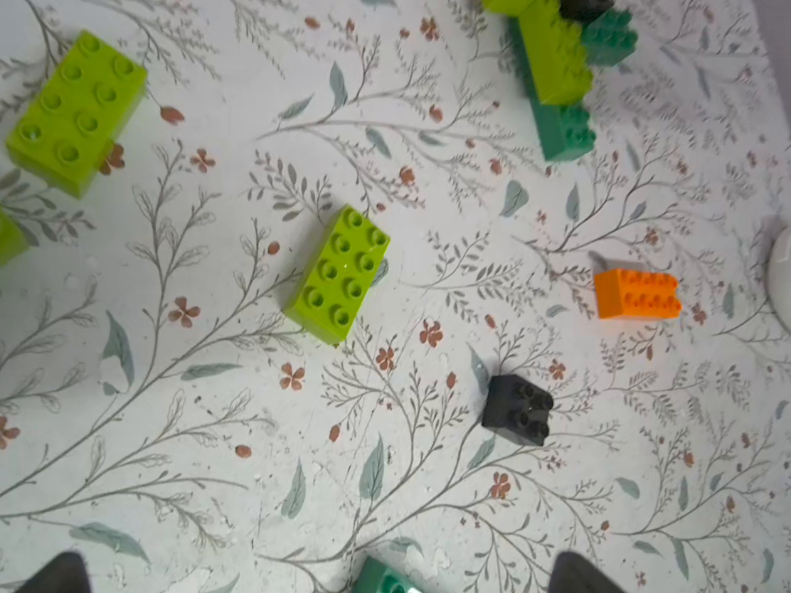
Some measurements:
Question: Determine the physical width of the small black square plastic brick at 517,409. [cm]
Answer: 3.7

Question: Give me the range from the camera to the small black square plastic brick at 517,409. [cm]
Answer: 28.3

